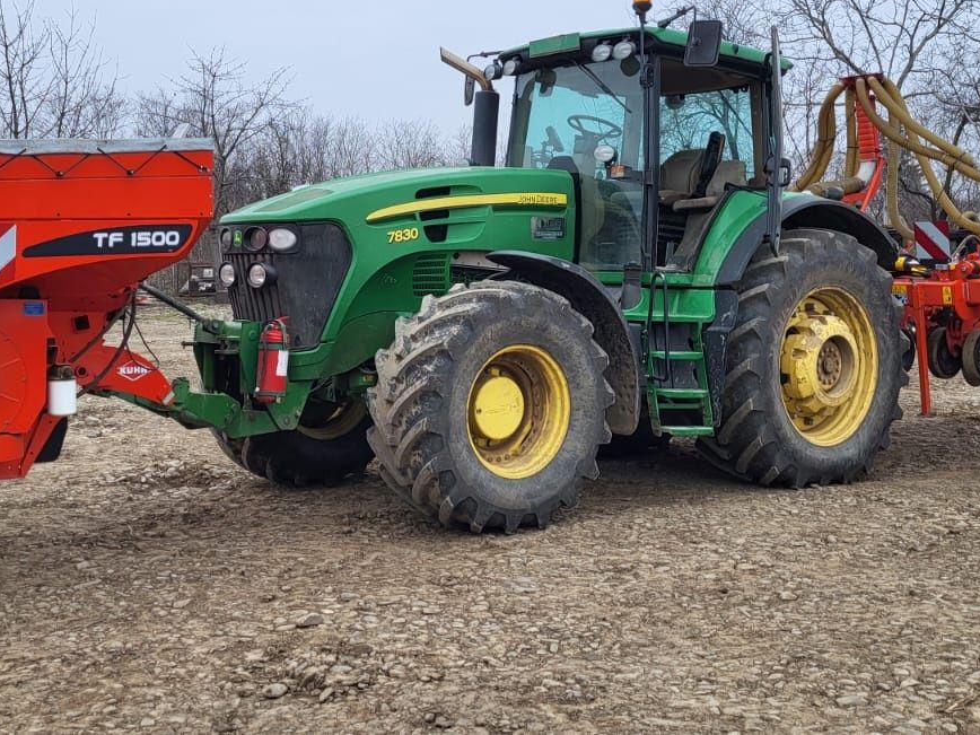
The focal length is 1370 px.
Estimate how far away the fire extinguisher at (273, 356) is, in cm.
567.2
